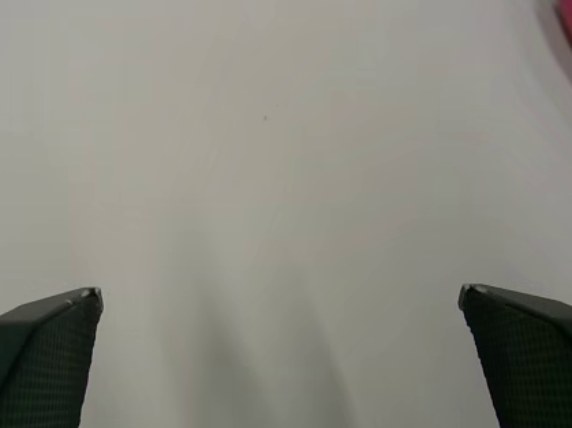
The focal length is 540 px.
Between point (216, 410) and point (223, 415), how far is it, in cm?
Approximately 0.2 cm.
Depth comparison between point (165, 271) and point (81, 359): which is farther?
Farther: point (165, 271)
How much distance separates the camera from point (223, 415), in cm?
Around 14.5 cm.
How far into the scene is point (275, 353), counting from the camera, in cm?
Point (275, 353) sits about 15.2 cm away.
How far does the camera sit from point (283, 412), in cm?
Looks like 14.6 cm.
